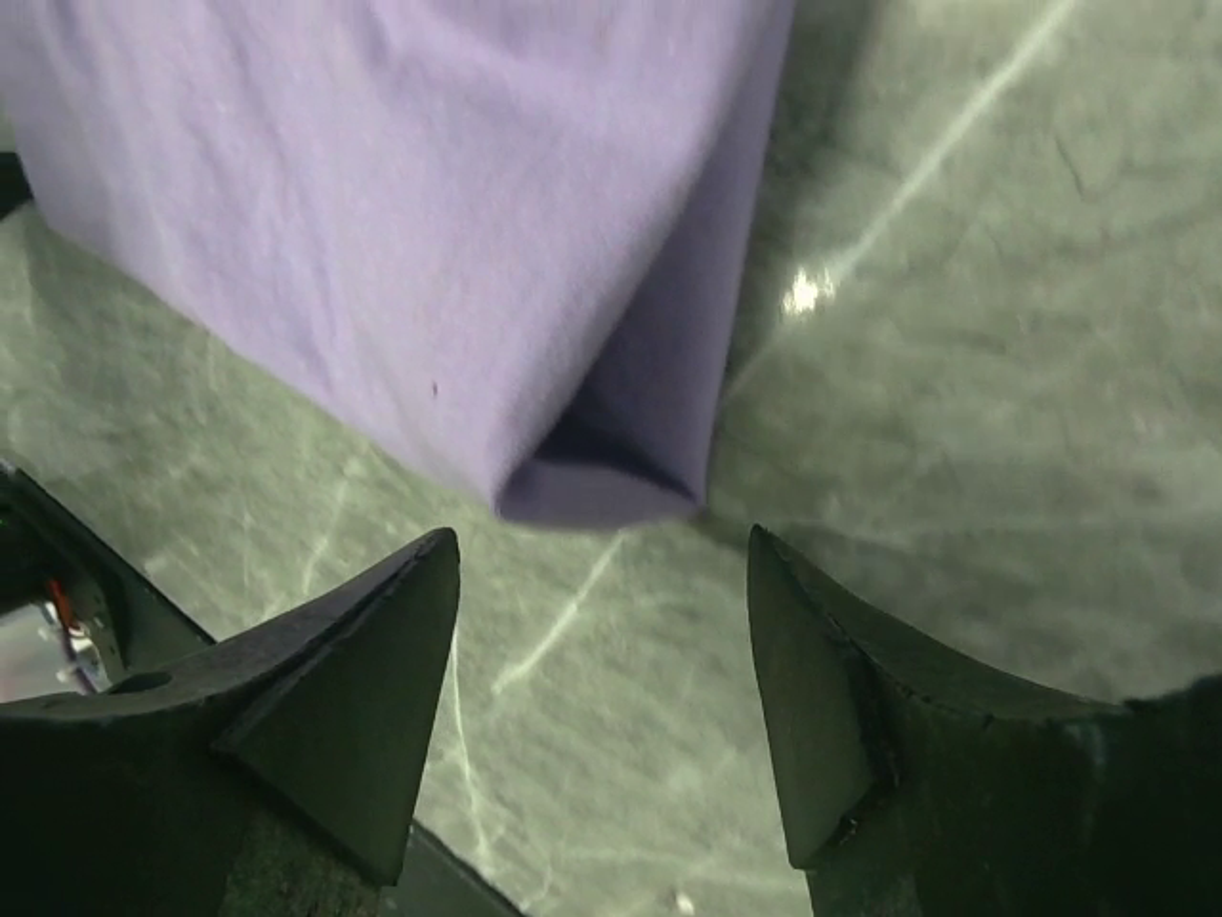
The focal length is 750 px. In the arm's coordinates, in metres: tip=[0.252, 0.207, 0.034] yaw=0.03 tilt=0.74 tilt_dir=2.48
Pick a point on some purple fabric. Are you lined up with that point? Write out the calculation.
Purple fabric: at (461, 214)
Going straight down, the gripper lands at: (660, 504)
Offset right in the image ~ -0.022 m
Offset up in the image ~ 0.063 m
Image right, in the arm's axes = (cos(yaw), sin(yaw)) = (cos(0.03), sin(0.03)) = (1.000, 0.030)
Image up, in the arm's axes = (-sin(yaw), cos(yaw)) = (-0.030, 1.000)
Move = offset right * image right + offset up * image up = -0.022 * (1.000, 0.030) + 0.063 * (-0.030, 1.000) = (-0.024, 0.062) m
Goal = tip + move = (0.252, 0.207) + (-0.024, 0.062) = (0.228, 0.269) m
Distance to move = sqrt((-0.024)**2 + 0.062**2) = 0.066 m
Lined up (within 0.02 m)? 0.066 >= 0.02, so no
